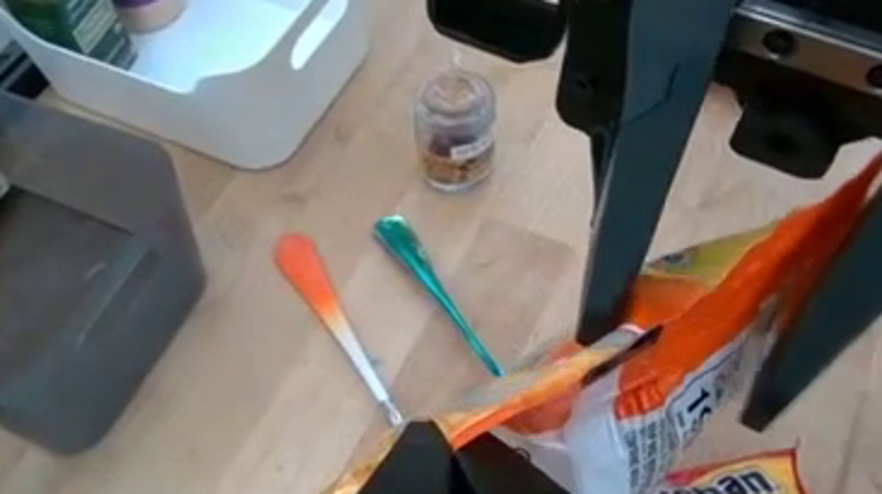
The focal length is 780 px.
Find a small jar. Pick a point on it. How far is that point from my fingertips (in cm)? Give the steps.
Where the fingertips would meet: at (435, 448), depth: about 11.0 cm
Small jar: at (456, 100), depth: about 37.5 cm
Ahead = object depth - fingertip depth = 37.5 - 11.0 = 26.5 cm
Right of the fingertips: about 3.5 cm
Down from the fingertips: about -12.1 cm
Distance = sqrt(ahead^2 + right^2 + down^2) = sqrt(26.5^2 + 3.5^2 + (-12.1)^2) = 29.3 cm
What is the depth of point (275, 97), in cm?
39.7
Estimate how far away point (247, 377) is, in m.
0.375
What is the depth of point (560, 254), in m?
0.389
